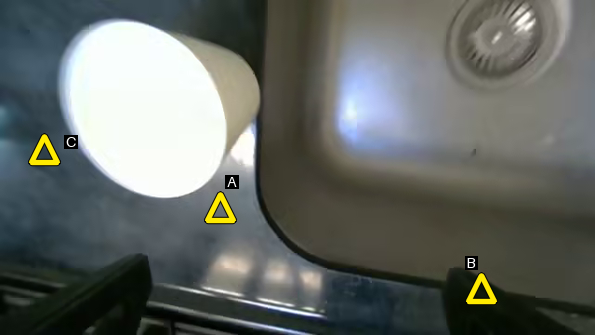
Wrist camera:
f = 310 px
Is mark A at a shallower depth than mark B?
no

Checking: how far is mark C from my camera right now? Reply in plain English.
The depth at mark C is 10.0 in.

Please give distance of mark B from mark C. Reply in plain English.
The distance separating mark B and mark C is roughly 12.5 in.

